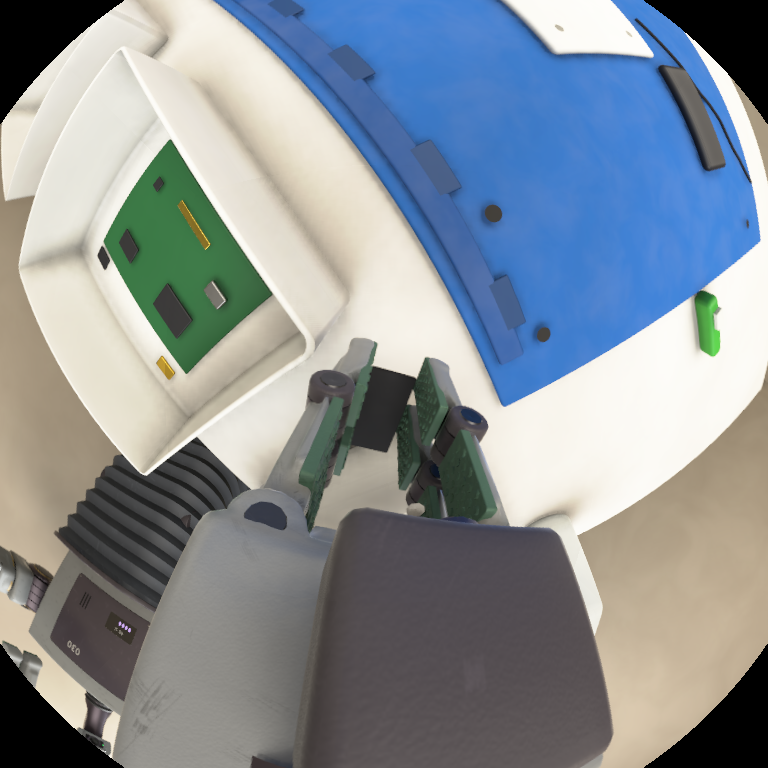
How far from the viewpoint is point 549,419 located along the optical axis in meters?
0.275

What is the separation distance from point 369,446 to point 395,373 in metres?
0.052

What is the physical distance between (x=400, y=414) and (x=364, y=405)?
0.82 inches

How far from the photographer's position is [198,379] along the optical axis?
26.6 centimetres

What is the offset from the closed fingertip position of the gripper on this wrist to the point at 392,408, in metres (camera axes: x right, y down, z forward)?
(0.003, 0.002, 0.018)

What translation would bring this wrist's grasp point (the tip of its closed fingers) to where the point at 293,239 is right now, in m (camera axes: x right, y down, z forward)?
(-0.060, -0.106, 0.023)

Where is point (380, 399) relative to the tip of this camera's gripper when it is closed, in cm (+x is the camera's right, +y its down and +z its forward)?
(-0.3, -0.4, 1.5)

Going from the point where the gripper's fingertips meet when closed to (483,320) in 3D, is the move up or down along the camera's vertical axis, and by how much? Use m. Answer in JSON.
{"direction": "up", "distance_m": 0.063}

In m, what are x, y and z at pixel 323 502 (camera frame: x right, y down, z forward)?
(-0.058, 0.114, 0.248)

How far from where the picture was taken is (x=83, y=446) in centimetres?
55.1

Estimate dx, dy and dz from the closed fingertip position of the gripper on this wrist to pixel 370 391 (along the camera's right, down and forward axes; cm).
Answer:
(-0.9, -0.8, 1.3)

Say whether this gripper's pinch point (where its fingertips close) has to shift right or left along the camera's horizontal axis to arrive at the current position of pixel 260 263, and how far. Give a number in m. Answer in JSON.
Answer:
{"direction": "left", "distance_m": 0.057}

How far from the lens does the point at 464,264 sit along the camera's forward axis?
0.625ft

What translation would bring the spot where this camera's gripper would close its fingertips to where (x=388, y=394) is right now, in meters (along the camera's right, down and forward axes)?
(0.001, -0.006, 0.013)

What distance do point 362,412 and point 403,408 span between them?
23mm

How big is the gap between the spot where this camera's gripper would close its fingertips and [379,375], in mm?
19

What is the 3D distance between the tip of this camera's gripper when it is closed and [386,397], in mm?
15

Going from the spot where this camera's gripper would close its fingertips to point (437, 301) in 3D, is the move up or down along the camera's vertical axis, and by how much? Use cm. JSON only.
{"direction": "up", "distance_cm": 8.0}

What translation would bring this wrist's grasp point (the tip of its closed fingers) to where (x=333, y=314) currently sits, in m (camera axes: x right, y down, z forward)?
(-0.032, -0.055, 0.030)

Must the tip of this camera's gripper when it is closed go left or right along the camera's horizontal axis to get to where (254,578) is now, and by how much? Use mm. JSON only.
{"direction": "left", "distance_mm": 21}
